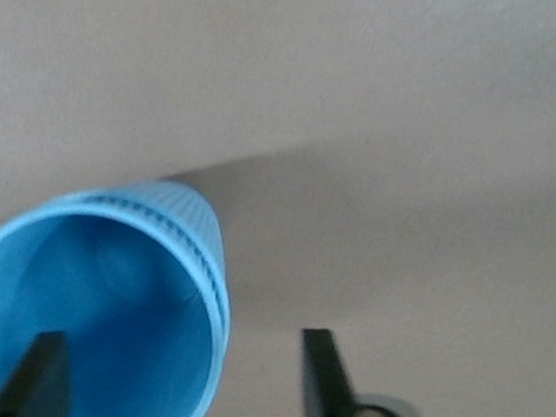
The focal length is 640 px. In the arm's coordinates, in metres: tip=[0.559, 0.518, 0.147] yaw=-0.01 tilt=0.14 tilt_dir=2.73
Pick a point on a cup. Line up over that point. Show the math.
Cup: pixel (116, 270)
Where the gripper would land: (230, 250)
Error right in the picture ~ -0.053 m
Error up in the picture ~ -0.014 m
Picture right, in the arm's axes = (cos(yaw), sin(yaw)) = (cos(-0.01), sin(-0.01)) = (1.000, -0.010)
Picture up, in the arm's axes = (-sin(yaw), cos(yaw)) = (0.010, 1.000)
Move = error right * picture right + error up * picture up = -0.053 * (1.000, -0.010) + (-0.014) * (0.010, 1.000) = (-0.053, -0.013) m
New position = tip + move = (0.559, 0.518) + (-0.053, -0.013) = (0.506, 0.505) m
Length of the move = sqrt((-0.053)**2 + (-0.013)**2) = 0.055 m
Already lined up (within 0.02 m)? 0.055 >= 0.02, so no
